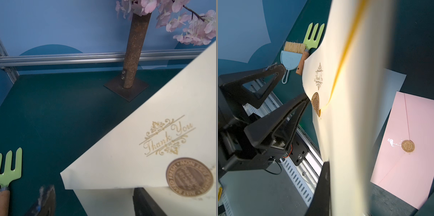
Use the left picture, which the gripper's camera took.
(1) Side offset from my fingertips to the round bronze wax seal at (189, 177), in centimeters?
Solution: right 5.9 centimeters
